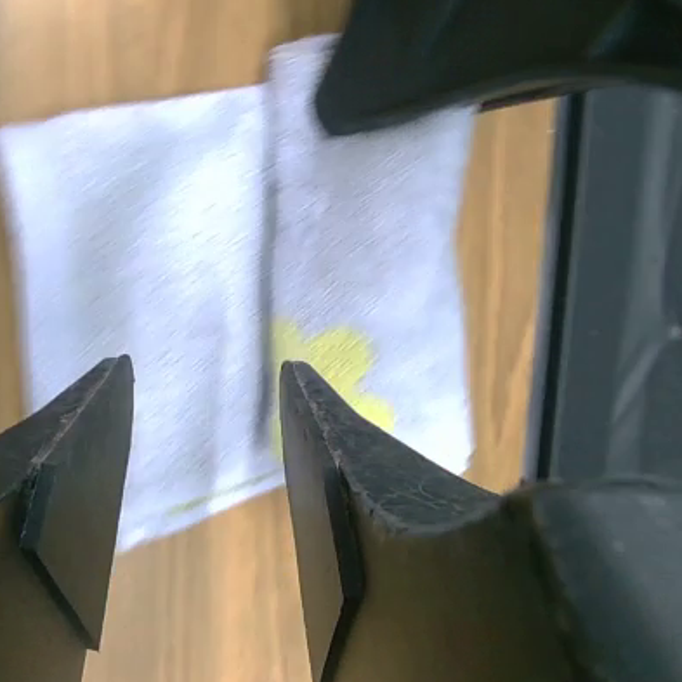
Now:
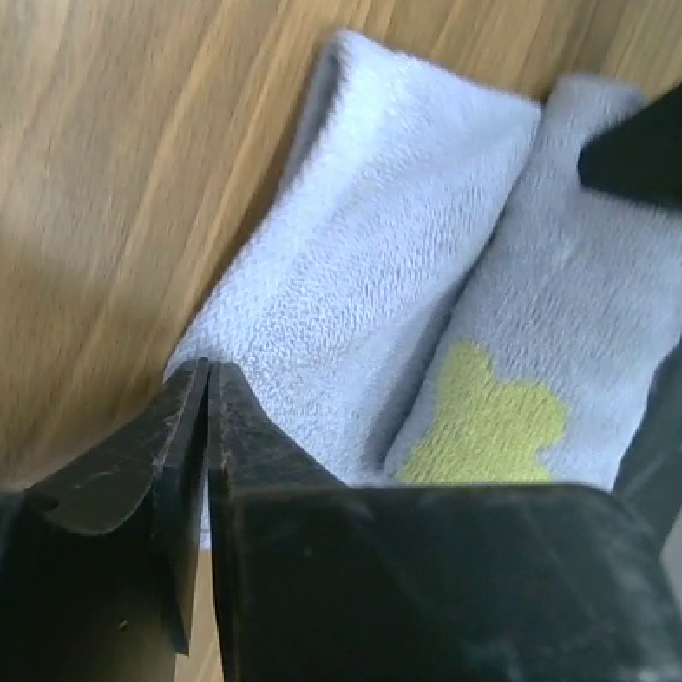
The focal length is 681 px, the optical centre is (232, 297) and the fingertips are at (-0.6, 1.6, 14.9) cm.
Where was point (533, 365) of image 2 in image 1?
[329, 311]
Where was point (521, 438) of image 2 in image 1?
[340, 376]
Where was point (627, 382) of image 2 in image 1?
[408, 290]
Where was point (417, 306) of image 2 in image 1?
[220, 299]
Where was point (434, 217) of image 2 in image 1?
[188, 222]
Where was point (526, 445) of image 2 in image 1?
[346, 380]
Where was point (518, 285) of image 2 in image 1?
[298, 248]
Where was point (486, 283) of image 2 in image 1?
[280, 257]
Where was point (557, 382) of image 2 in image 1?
[353, 316]
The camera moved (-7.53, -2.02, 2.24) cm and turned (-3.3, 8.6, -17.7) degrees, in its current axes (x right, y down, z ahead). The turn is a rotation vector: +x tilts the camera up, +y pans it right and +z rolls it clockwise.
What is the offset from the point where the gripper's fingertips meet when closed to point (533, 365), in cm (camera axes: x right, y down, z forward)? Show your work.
In image 1: (329, 311)
Lens distortion: small
With the camera's turn undone = (329, 311) rotated by (3.3, -8.6, 17.7) degrees = (225, 285)
Shift in x = 225 - 533 = -308 px
Pixels from centre = 225 - 232 = -7 px
Depth = (focal length · move right - pixels from centre · move ahead) / shift = (681 · (-7.53) - (-7) · 2.24) / (-308) = (-5127.93 - (-15.68)) / (-308) = -5112.25 / (-308) = 16.6 cm
Right of the camera = (x - centre x) · depth / focal length = (533 - 232) · 16.6 / 681 = 7.3 cm
Down from the camera = (y - centre y) · depth / focal length = (365 - 297) · 16.6 / 681 = 1.7 cm
From the fingertips = (right, down, depth) - fingertips = (7.3, 1.7, 16.6) - (-0.6, 1.6, 14.9) = (7.9, 0.1, 1.7) cm
Would the fingertips close on that exact spot? no
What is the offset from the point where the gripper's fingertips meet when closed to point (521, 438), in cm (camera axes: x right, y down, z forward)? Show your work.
In image 1: (340, 376)
Lens distortion: small
With the camera's turn undone = (340, 376) rotated by (3.3, -8.6, 17.7) degrees = (216, 349)
Shift in x = 216 - 521 = -305 px
Pixels from centre = 216 - 232 = -16 px
Depth = (focal length · move right - pixels from centre · move ahead) / shift = (681 · (-7.53) - (-16) · 2.24) / (-305) = (-5127.93 - (-35.84)) / (-305) = -5092.09 / (-305) = 16.7 cm
Right of the camera = (x - centre x) · depth / focal length = (521 - 232) · 16.7 / 681 = 7.1 cm
Down from the camera = (y - centre y) · depth / focal length = (438 - 297) · 16.7 / 681 = 3.5 cm
From the fingertips = (right, down, depth) - fingertips = (7.1, 3.5, 16.7) - (-0.6, 1.6, 14.9) = (7.7, 1.9, 1.8) cm
Would the fingertips close on that exact spot? no
